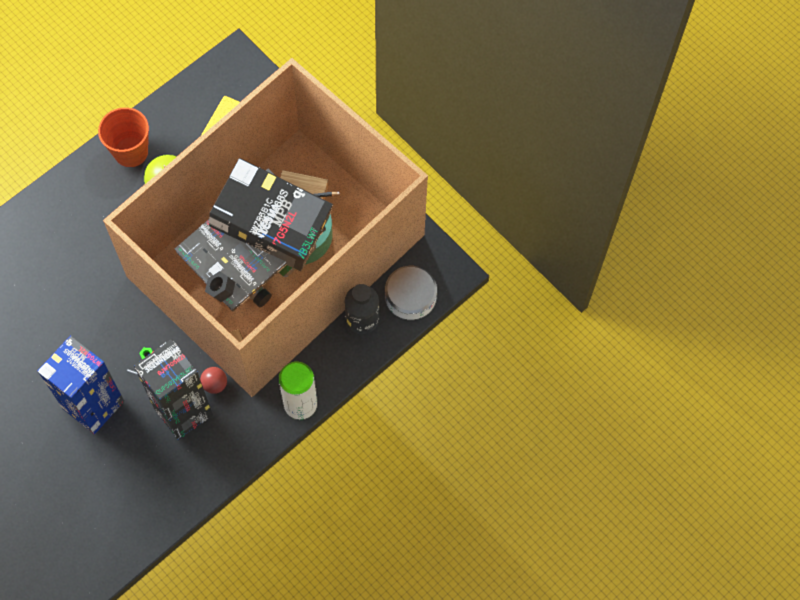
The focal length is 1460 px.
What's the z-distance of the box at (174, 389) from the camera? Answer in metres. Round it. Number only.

2.1

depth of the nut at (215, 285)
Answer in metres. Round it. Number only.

2.2

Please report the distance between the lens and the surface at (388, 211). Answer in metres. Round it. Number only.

2.2

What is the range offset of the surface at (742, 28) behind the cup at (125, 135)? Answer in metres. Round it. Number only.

1.0

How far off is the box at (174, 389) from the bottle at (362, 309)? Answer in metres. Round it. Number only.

0.3

